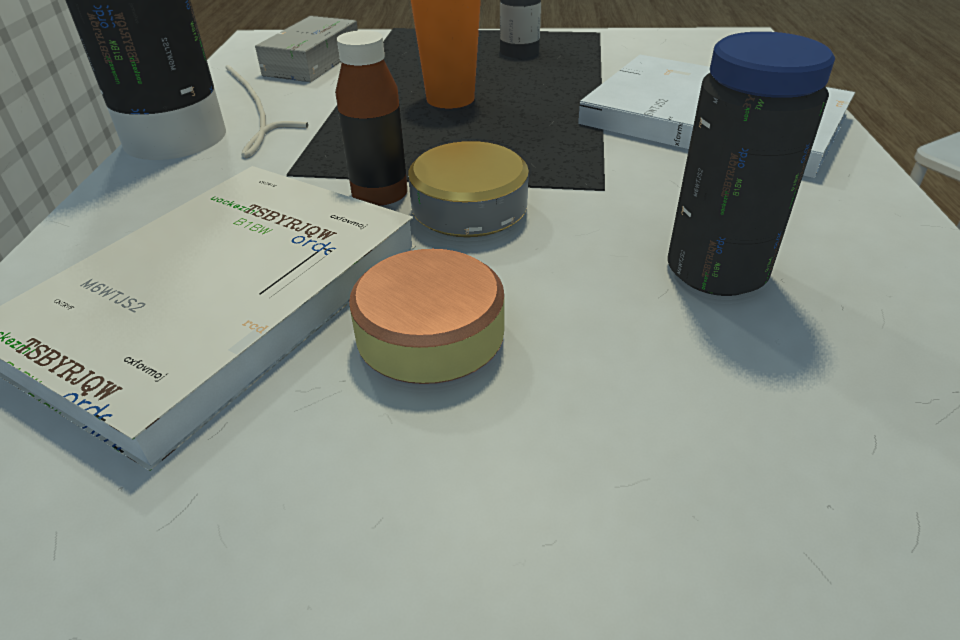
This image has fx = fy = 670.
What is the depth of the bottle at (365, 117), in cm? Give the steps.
Real size ~ 4.1 cm
Edges: (340, 121), (399, 114)
Apparent size = sqrt((399 - 340)**2 + (121 - 114)**2) = 59 px
Depth = focal length * real size / apparent size = 670 * 4.1 / 59 = 46.6 cm
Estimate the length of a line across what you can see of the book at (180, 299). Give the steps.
Real size ~ 21.7 cm
Edges: (51, 408), (315, 186)
Apparent size = sqrt((315 - 51)**2 + (408 - 186)**2) = 345 px
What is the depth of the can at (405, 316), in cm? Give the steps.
Real size ~ 8.0 cm
Edges: (351, 316), (503, 316)
Apparent size = 503 - 351 = 152 px
Depth = focal length * real size / apparent size = 670 * 8.0 / 152 = 35.3 cm
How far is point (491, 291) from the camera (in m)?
0.362
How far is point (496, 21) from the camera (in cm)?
388.4
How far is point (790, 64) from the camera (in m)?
0.322
